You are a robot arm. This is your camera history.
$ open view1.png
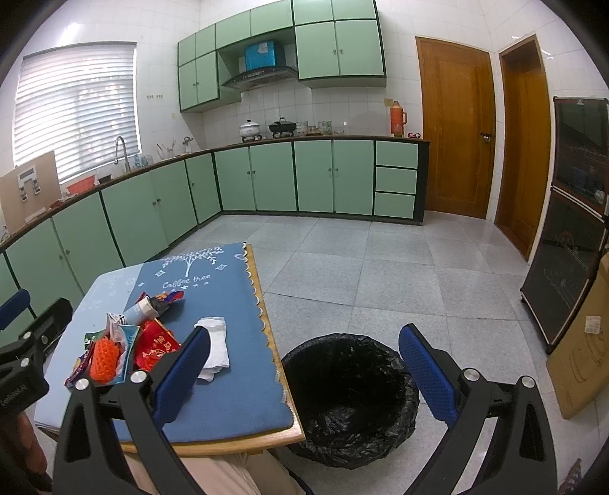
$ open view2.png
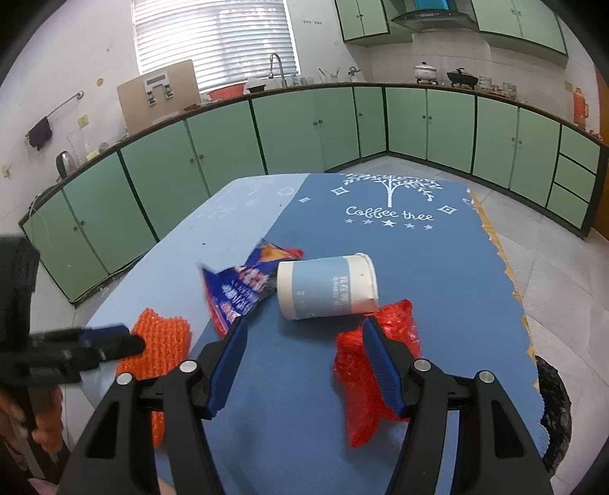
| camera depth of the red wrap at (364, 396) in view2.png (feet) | 0.4 |
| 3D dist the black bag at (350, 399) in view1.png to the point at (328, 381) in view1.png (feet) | 0.3 |
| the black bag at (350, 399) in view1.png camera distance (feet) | 2.1 |
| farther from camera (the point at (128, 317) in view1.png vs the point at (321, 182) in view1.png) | point at (321, 182) in view1.png |
